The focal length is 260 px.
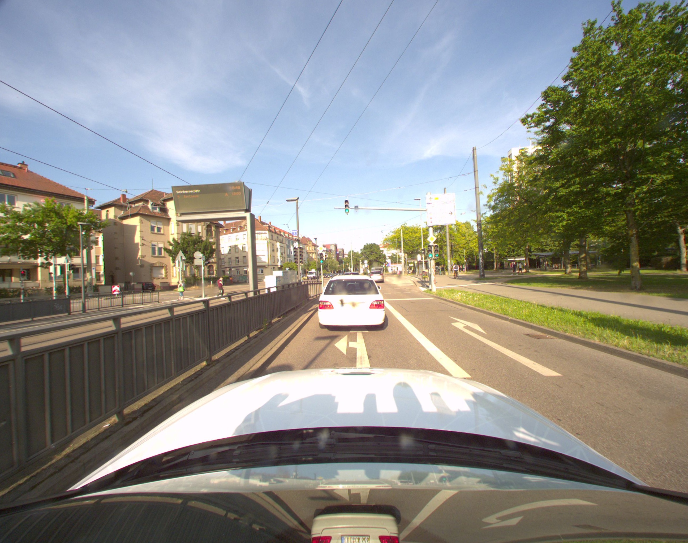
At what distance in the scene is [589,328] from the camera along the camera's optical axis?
565 centimetres

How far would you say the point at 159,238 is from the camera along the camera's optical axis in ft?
144

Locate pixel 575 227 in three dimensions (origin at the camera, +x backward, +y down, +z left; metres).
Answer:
(-13.21, -2.14, -11.63)

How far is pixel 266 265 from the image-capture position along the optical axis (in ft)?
239

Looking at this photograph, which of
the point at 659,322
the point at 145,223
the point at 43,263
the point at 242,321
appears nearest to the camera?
the point at 242,321

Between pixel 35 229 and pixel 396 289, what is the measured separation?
33395mm

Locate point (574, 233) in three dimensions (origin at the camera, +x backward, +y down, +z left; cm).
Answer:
(-1375, -193, -1204)

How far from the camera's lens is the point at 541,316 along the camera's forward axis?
7.14m

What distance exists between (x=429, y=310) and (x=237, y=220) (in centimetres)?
723

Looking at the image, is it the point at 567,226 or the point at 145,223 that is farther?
the point at 145,223

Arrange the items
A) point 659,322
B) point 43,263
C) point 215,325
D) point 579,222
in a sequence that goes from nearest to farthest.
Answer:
point 215,325
point 659,322
point 579,222
point 43,263

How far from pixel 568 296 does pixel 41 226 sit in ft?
145

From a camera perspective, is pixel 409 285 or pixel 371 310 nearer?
pixel 371 310

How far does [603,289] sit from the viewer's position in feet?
38.4

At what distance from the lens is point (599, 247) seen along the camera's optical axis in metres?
12.8

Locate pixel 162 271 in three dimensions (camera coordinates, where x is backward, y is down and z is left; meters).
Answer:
(-44.16, 0.19, 31.94)

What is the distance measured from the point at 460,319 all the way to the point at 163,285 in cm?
4361

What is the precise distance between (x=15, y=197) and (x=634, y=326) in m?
52.2

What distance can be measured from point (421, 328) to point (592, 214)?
35.4 ft

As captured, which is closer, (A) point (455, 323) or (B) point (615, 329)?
(B) point (615, 329)

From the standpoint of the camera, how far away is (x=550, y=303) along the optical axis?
790 centimetres

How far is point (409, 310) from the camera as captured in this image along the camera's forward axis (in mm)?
9948

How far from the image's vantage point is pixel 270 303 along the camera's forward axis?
659cm
